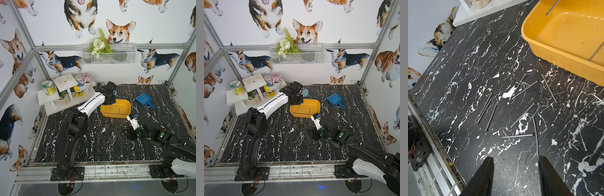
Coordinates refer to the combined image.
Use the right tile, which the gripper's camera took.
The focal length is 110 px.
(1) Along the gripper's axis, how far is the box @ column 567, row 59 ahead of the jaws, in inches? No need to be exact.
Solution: Close to 6 inches.
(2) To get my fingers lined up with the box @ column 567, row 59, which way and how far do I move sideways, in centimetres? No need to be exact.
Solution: From here, 9 centimetres right.
